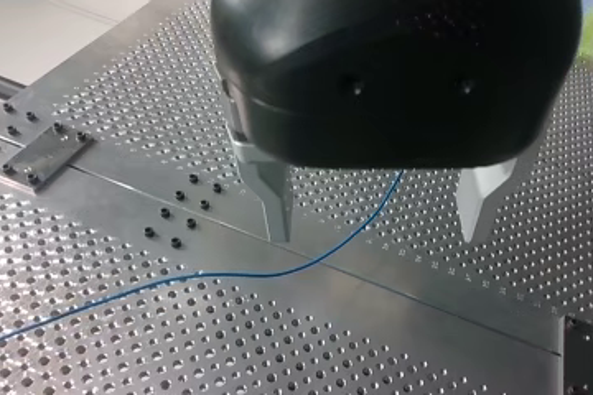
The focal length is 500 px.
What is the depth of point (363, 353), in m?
0.481
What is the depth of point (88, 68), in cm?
67.9
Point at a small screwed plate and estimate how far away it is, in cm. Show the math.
Location: (37, 162)
Edge pixels: (11, 186), (74, 130)
Span in pixels = √((74 - 11)² + (186 - 130)²) = 84 px
Real span ≈ 9.8 cm
Distance = focal length · real span / span in pixels = 500 · 9.8 / 84 = 58.3 cm
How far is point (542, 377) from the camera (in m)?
0.502
